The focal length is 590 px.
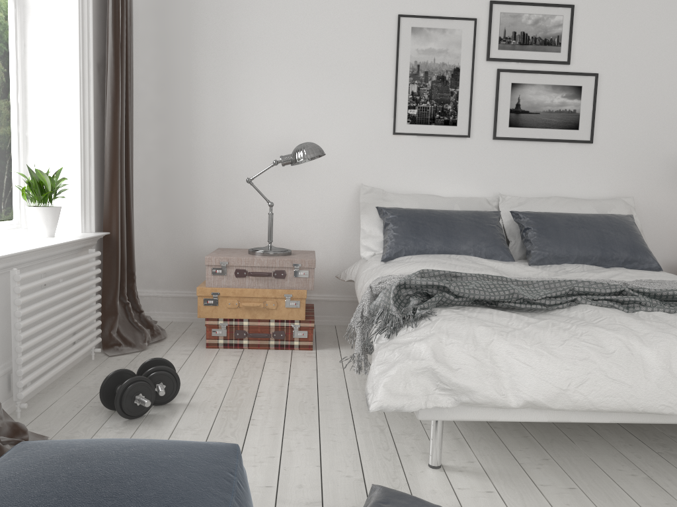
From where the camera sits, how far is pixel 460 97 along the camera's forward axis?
13.4 feet

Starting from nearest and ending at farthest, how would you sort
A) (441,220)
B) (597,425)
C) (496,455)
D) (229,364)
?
(496,455) → (597,425) → (229,364) → (441,220)

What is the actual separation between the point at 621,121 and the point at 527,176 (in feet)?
2.53

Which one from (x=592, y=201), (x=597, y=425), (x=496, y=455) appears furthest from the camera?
(x=592, y=201)

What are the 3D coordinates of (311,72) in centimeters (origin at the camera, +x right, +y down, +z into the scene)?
(-18, -124, 404)

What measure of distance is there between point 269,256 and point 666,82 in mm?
3075

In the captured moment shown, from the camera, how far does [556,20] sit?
4070mm

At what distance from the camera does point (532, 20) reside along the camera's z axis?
4063mm

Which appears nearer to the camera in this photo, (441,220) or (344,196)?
(441,220)

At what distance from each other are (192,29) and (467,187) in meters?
2.18

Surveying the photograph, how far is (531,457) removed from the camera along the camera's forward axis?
218cm

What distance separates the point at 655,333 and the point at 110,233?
2798 millimetres

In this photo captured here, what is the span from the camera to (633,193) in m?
4.24

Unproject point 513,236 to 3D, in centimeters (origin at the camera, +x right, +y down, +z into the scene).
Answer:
(116, -11, 388)

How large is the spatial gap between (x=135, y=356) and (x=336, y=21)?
255 centimetres

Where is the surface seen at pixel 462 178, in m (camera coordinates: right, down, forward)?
(0.88, -0.53, 4.16)

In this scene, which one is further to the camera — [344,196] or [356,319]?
[344,196]

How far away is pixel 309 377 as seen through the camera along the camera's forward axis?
302 cm

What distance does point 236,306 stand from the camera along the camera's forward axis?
11.4 feet

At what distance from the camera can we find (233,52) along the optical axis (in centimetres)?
399

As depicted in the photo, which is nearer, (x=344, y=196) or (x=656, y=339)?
(x=656, y=339)

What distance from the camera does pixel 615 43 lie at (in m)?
4.11

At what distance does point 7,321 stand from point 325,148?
234cm
